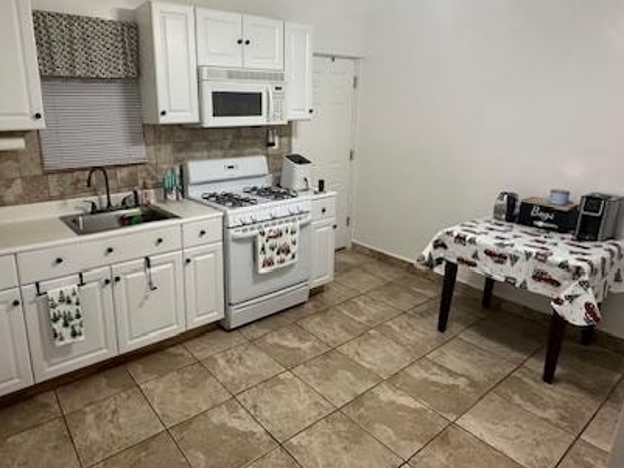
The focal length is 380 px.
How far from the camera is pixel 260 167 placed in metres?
3.27

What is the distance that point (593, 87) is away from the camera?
2733 millimetres

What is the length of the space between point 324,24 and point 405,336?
280cm

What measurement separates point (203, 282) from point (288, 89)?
1.68 meters

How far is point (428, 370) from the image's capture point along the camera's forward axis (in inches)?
101

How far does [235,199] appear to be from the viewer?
2768mm

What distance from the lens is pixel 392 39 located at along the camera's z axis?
11.9 ft

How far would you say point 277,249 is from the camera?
2.77 m

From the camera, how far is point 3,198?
6.62 feet

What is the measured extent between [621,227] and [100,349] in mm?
3309

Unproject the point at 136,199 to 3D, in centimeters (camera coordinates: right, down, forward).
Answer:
(-130, -25, 258)

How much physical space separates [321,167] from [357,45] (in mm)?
1245

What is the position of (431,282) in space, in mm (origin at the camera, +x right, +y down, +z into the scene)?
(1024, 416, 3759)

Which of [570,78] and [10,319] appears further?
[570,78]

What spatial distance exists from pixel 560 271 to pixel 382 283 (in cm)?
156

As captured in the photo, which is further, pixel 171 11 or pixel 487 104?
pixel 487 104

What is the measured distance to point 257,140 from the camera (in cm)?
330

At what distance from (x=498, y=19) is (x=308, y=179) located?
71.7 inches

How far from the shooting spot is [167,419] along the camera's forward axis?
1.95m

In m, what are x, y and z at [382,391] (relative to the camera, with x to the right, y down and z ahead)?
(0.36, 0.88, 2.34)

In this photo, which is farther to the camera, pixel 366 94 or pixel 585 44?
pixel 366 94

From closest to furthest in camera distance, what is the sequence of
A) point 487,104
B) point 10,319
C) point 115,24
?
point 10,319 → point 115,24 → point 487,104

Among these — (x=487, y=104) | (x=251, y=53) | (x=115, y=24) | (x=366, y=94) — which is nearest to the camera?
(x=115, y=24)
